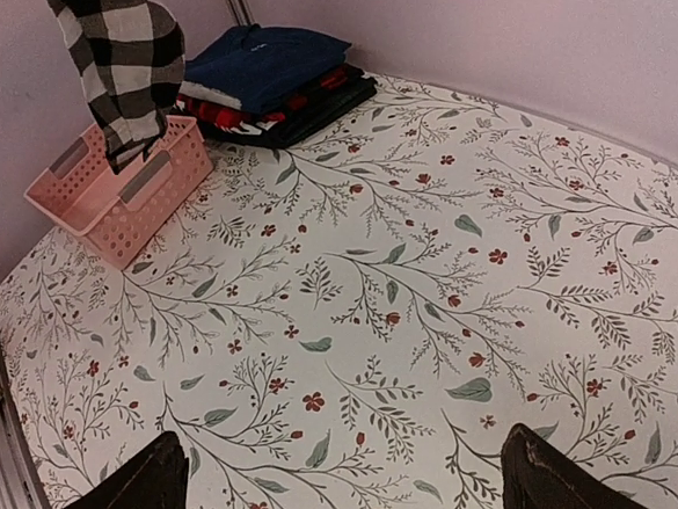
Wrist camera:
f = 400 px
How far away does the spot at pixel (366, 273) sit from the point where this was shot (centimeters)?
Around 35.6 centimeters.
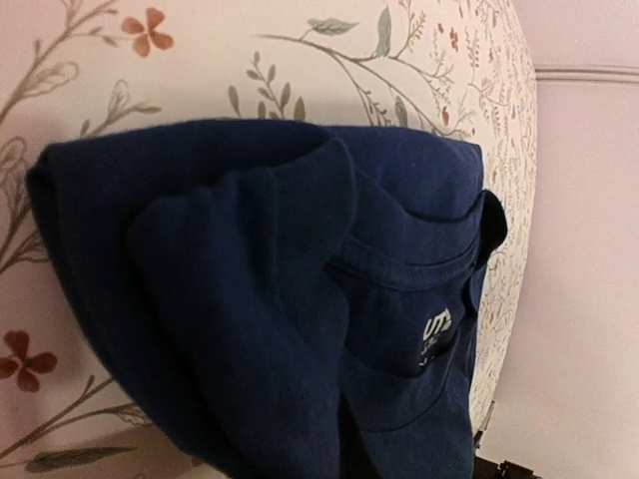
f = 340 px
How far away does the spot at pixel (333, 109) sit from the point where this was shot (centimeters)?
Around 10.8 centimeters.
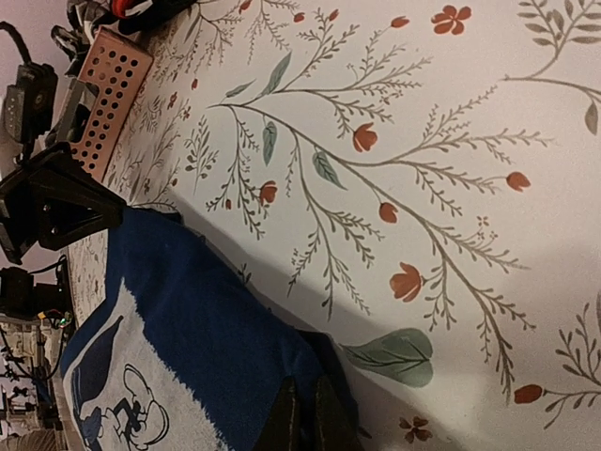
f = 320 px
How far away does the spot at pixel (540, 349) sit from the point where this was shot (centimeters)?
Around 6.6 centimeters.
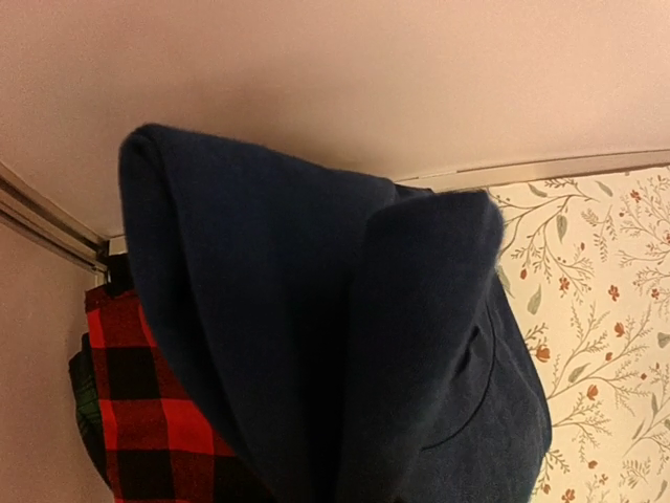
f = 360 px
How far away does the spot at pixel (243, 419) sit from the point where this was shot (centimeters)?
Around 6.4 centimeters.
